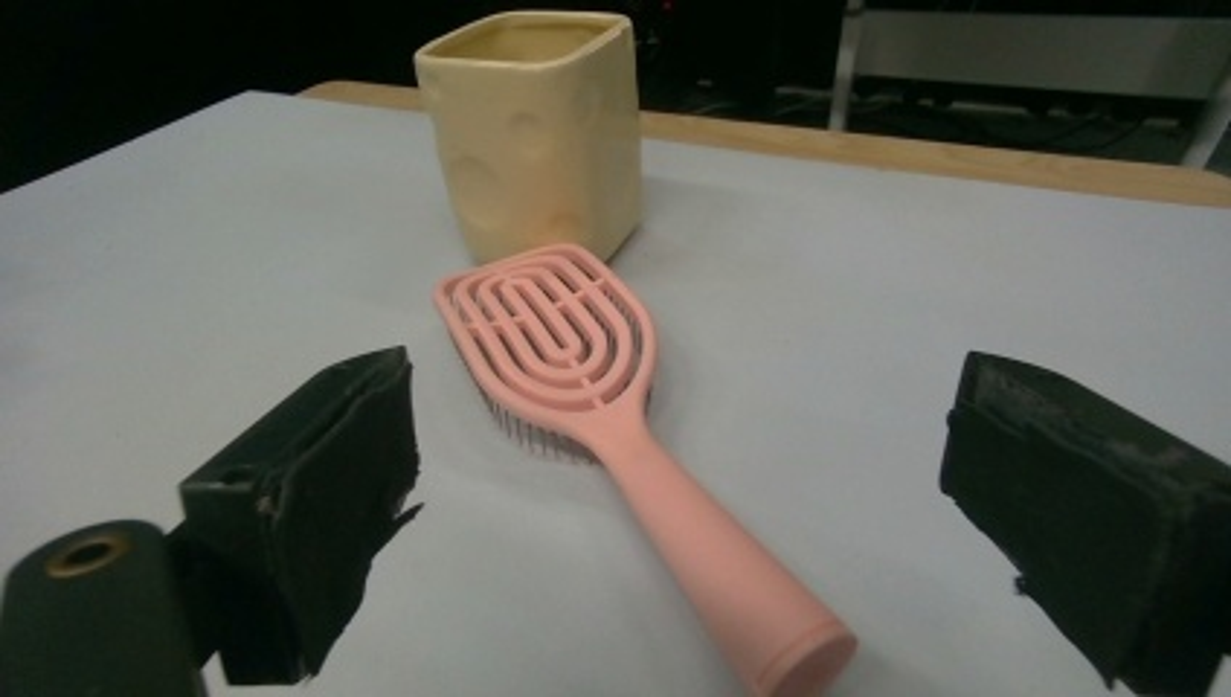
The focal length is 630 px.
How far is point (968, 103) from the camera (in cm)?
185.5
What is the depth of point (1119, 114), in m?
1.679
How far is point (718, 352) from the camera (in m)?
0.278
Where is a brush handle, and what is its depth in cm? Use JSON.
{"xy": [785, 640], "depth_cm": 14.9}
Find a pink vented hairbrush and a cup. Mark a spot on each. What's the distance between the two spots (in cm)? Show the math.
Pink vented hairbrush: pixel (544, 318), depth: about 25.8 cm
Cup: pixel (526, 79), depth: about 25.4 cm
Offset in the image plane: about 9.6 cm
Depth offset = 25.8 - 25.4 = 0.4 cm
Total distance = sqrt(offset in the image plane^2 + depth offset^2) = sqrt(9.6^2 + 0.4^2) = 9.6 cm
